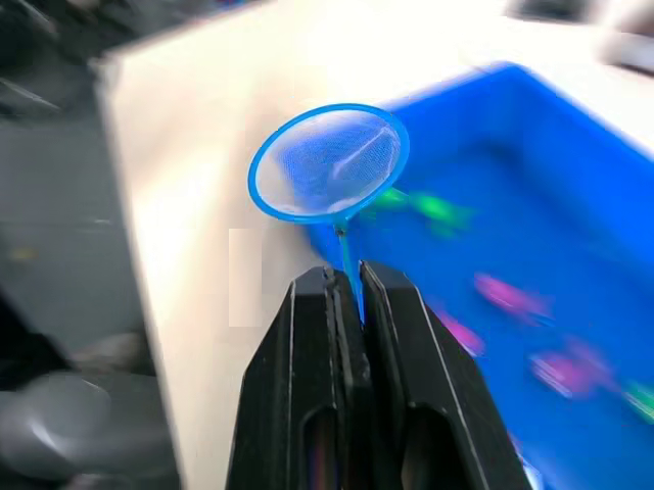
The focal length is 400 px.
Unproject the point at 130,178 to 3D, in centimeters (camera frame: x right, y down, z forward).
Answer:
(-20.4, -6.7, 41.3)

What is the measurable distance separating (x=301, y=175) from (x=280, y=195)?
14 mm

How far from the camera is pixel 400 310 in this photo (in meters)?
0.070

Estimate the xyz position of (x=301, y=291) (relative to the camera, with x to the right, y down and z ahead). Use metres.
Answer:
(-0.005, 0.009, 0.075)

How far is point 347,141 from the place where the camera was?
180 millimetres

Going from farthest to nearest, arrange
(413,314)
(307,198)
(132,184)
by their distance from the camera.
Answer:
(132,184) → (307,198) → (413,314)

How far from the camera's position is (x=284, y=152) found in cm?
18.2

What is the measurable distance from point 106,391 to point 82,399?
0.89 inches

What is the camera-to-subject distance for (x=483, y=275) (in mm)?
250

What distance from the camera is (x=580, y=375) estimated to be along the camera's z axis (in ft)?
0.677

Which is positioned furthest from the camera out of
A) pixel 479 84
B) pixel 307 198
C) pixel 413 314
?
pixel 479 84

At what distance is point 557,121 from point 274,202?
199mm

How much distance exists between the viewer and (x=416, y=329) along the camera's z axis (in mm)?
67

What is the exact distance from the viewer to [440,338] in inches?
2.62

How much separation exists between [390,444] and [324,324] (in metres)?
0.022

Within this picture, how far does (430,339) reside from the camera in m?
0.066

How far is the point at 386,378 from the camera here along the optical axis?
6.3cm

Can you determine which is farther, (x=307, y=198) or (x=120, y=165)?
(x=120, y=165)

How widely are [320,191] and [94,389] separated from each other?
13.57 inches

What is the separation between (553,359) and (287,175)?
171 millimetres

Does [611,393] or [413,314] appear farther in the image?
[611,393]

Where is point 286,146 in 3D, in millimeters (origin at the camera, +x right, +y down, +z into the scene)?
(-18, -44, 182)
